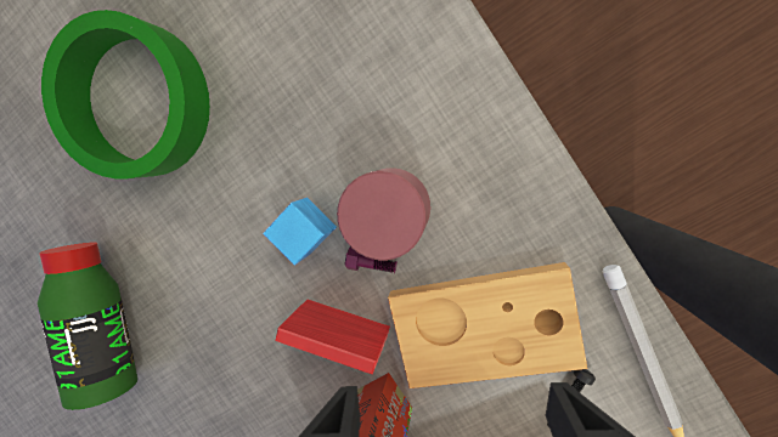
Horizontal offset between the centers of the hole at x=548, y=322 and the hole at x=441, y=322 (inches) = 2.4 inches
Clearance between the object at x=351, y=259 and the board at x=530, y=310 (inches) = 0.5 inches
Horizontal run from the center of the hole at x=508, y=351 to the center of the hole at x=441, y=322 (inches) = 1.6 inches
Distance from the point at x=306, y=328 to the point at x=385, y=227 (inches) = 2.9 inches
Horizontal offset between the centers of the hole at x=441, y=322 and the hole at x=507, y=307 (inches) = 1.5 inches
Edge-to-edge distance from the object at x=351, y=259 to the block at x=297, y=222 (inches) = 0.6 inches
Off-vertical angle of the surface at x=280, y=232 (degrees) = 90°
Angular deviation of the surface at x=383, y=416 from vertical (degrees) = 0°
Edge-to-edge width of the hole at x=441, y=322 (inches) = 1.2 inches
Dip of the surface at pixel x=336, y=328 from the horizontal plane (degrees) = 90°
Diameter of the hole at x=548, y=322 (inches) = 0.6 inches
